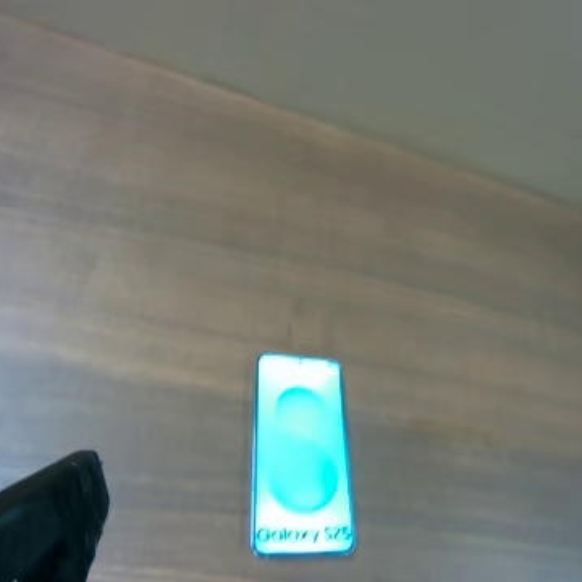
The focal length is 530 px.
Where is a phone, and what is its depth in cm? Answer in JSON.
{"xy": [301, 510], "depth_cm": 35.2}
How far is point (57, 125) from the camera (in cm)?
47.6
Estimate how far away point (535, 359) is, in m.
0.532
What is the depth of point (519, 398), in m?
0.493
